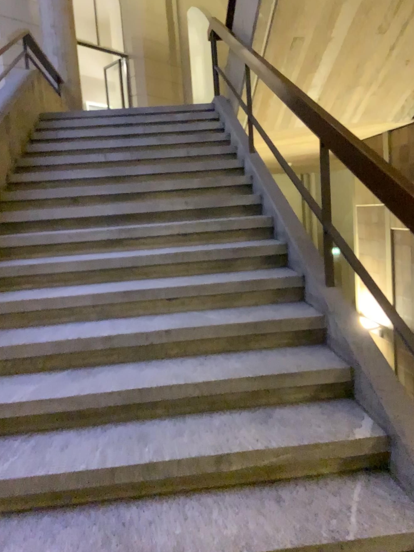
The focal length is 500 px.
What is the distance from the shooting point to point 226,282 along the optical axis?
2783 millimetres

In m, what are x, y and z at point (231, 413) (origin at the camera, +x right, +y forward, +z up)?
(0.10, 2.10, -0.57)

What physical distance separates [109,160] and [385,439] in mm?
3324

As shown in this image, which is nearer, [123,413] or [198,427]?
[198,427]

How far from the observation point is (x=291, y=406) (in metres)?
2.13

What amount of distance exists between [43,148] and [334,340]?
3.39m

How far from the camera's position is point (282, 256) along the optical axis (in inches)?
124

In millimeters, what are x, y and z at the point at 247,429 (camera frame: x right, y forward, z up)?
(156, 1956, -592)

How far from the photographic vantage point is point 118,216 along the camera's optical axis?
350 cm

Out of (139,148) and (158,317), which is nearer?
(158,317)

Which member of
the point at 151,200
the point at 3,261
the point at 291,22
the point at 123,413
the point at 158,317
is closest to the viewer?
the point at 123,413

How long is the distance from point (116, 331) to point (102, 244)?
3.01 ft

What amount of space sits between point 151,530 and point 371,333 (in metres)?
1.15

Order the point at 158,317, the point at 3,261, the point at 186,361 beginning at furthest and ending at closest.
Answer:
the point at 3,261 → the point at 158,317 → the point at 186,361

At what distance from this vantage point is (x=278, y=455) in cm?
182

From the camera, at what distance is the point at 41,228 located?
133 inches

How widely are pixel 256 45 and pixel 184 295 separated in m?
2.97

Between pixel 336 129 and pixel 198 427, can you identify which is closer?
pixel 198 427

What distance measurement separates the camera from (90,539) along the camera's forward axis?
160cm

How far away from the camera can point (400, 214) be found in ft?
5.67

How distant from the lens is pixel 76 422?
6.85ft

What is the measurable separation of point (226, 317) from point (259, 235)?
0.95 metres

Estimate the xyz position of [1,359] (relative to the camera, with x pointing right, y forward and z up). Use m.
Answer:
(-0.95, 2.31, -0.38)
